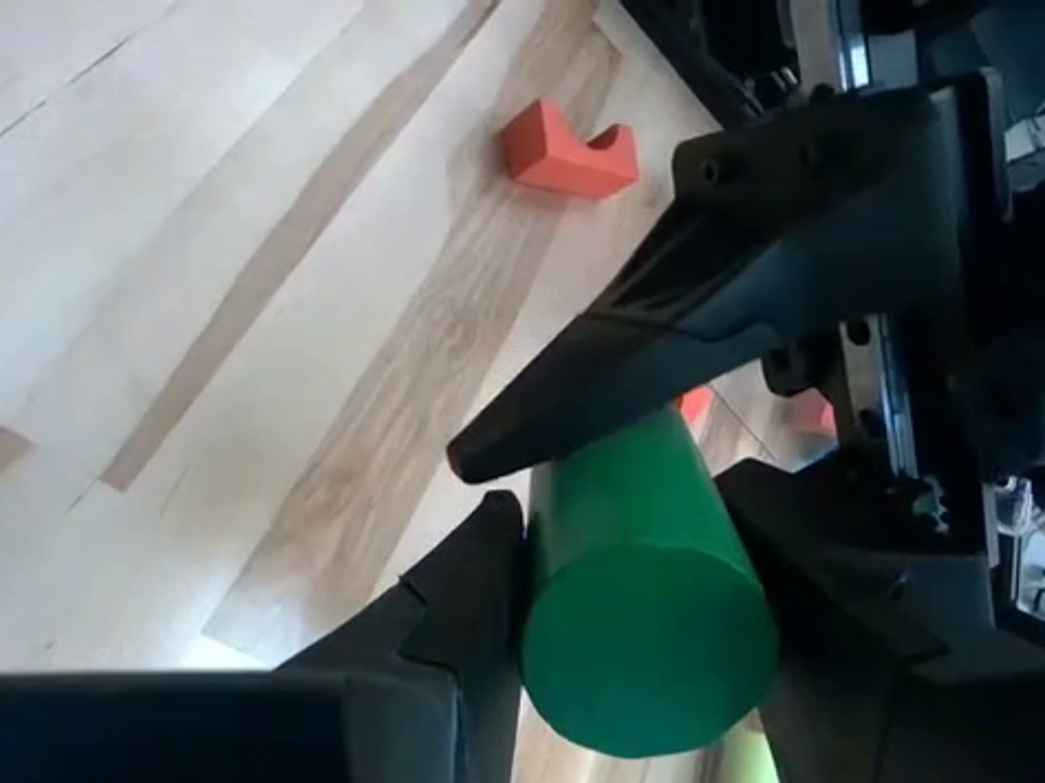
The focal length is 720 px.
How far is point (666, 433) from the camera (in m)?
0.111
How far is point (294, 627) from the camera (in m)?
0.246
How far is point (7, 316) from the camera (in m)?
0.210
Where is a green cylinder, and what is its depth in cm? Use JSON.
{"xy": [651, 627], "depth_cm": 8.0}
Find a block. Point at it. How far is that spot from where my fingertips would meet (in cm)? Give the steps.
Where the fingertips would meet: at (634, 522), depth ≈ 10.9 cm
Block: at (558, 164), depth ≈ 33.5 cm
Forward = object depth - fingertip depth = 33.5 - 10.9 = 22.6 cm
Right of the fingertips ≈ -1.3 cm
Down from the fingertips ≈ -12.9 cm
Straight-line distance = √(forward² + right² + down²) = √(22.6² + (-1.3)² + (-12.9)²) = 26.1 cm
